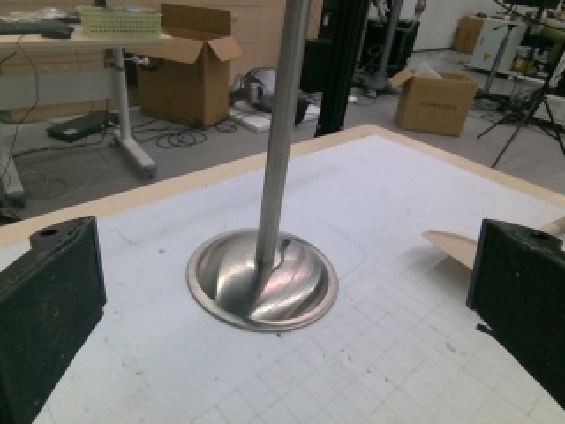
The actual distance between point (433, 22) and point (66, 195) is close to 4.72 metres.
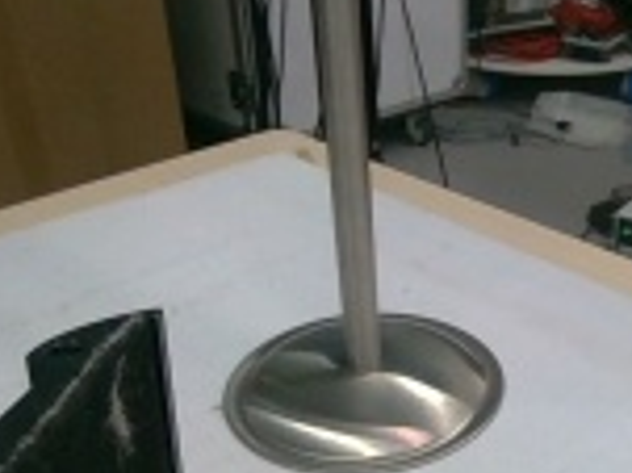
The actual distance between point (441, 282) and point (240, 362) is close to 0.15 metres.
